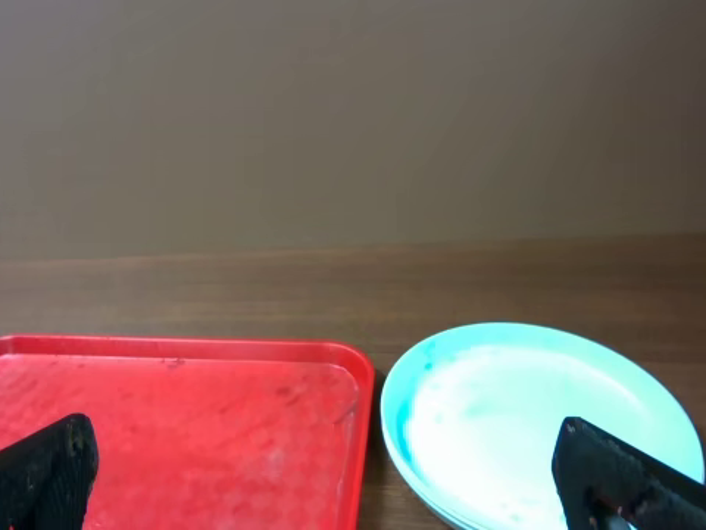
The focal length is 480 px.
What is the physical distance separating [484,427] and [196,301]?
1.063ft

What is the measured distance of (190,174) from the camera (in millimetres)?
581

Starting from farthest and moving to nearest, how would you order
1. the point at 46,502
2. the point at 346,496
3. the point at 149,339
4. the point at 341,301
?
1. the point at 341,301
2. the point at 149,339
3. the point at 346,496
4. the point at 46,502

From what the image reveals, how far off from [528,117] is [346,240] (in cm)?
25.0

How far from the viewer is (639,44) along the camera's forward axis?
1.572 feet

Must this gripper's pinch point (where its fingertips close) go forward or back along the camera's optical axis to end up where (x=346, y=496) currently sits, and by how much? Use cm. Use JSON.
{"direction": "forward", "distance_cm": 18.1}

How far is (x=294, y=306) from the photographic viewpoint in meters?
0.484

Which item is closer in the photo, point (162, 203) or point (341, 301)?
point (341, 301)

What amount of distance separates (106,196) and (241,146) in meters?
0.202

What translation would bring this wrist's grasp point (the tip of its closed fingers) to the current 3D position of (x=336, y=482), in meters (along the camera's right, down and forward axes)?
(-0.005, 0.098, 0.197)

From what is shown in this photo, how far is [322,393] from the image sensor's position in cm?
36.3

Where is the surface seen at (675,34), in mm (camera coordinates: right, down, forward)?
(310, -222, 473)

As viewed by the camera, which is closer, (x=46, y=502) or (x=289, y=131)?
(x=46, y=502)

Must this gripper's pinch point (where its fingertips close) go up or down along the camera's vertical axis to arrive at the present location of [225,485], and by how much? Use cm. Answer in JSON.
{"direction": "down", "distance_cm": 10.3}

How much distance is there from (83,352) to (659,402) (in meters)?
0.457

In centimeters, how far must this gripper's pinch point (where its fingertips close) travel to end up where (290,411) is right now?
26.7

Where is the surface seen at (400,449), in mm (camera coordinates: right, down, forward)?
(29, 115, 300)

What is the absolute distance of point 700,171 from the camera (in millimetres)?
534

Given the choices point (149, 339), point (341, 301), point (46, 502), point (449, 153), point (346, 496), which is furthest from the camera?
point (449, 153)

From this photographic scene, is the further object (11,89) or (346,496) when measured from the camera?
(11,89)

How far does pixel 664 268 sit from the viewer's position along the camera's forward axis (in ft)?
1.652

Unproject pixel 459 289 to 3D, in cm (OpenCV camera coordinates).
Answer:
(10.8, 2.5, 49.4)

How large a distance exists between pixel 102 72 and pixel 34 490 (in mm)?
576

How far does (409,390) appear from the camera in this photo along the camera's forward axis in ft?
1.128

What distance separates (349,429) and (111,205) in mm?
465

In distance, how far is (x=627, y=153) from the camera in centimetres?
53.1

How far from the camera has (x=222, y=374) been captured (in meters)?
0.389
